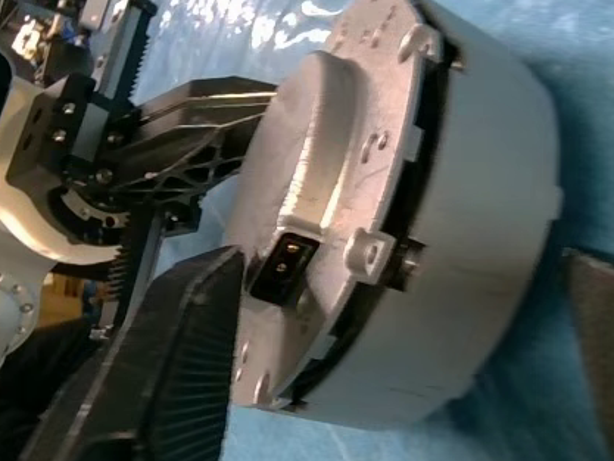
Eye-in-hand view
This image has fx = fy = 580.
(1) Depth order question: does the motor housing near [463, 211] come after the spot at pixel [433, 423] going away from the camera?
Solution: No
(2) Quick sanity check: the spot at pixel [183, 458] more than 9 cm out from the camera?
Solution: No
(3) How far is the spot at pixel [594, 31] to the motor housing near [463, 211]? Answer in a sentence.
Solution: Measured point to point, the spot at pixel [594, 31] and the motor housing near [463, 211] are 5.4 cm apart.
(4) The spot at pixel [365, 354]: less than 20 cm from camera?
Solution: Yes
